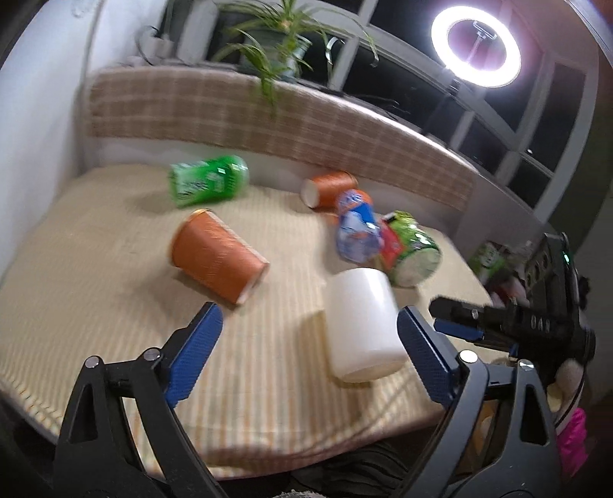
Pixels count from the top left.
<question>I want to know how far the spot at (x=337, y=59) is from the camera. A rough figure will do.</question>
<answer>approx. 872 millimeters</answer>
<question>Depth of the blue bottle from the viewer? A rough figure will do. It may not be in the frame, in which case answer "can't see it".</question>
<answer>approx. 313 millimeters</answer>
<question>I need to know: is the white cup over 300 millimeters from the camera? (yes/no)
It may not be in the frame, in which case answer "can't see it".</question>
<answer>no</answer>
<question>How far from the spot at (x=289, y=94) is the orange paper cup near (x=217, y=255)? A rough figure will do. It may not be in the frame, in which case answer "can't see it".</question>
<answer>approx. 293 millimeters</answer>
